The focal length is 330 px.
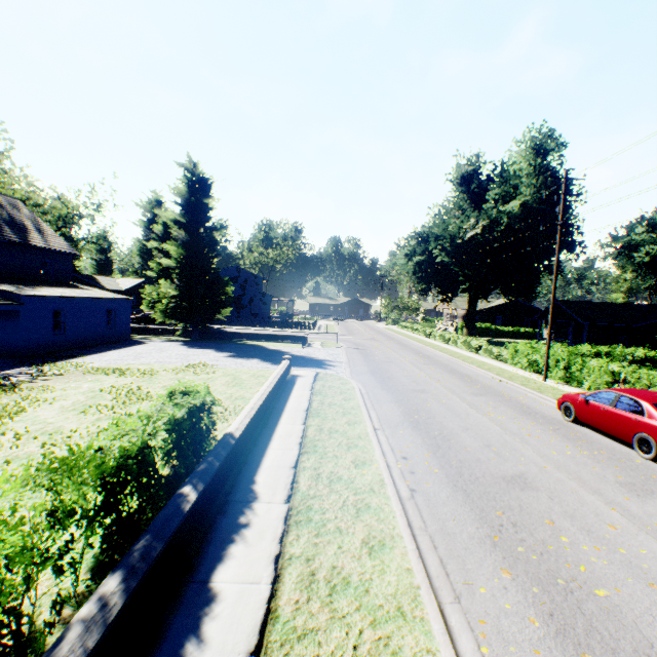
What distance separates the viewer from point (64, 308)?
69.2ft

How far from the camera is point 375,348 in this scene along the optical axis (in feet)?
102

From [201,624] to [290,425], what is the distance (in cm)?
626

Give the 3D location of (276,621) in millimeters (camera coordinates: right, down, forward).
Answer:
(-603, 3407, 3818)

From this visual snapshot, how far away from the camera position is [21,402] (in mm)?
10883

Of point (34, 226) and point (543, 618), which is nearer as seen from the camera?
point (543, 618)

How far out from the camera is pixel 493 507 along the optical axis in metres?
6.50

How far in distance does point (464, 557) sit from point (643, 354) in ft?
91.2

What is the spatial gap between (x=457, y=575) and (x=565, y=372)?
59.1 ft

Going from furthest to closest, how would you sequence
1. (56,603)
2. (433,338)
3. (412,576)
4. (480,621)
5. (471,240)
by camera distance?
(433,338)
(471,240)
(412,576)
(480,621)
(56,603)

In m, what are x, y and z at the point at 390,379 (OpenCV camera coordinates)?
(3.34, 2.74, 17.69)

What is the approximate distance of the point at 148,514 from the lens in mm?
5246

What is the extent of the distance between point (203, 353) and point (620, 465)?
70.9 feet

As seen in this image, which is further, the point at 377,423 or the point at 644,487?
the point at 377,423

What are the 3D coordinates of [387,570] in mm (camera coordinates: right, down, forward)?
(837, 3430, 4660)

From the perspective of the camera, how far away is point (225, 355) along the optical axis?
2234 centimetres

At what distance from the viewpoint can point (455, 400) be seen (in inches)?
558

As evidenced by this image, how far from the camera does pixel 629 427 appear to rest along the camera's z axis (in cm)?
969

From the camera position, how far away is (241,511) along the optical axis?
5.78 m

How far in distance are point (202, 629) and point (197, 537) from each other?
5.06 feet

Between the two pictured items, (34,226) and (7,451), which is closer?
(7,451)

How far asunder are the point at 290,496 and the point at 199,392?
2.92 meters

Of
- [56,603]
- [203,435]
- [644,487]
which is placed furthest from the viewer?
[644,487]
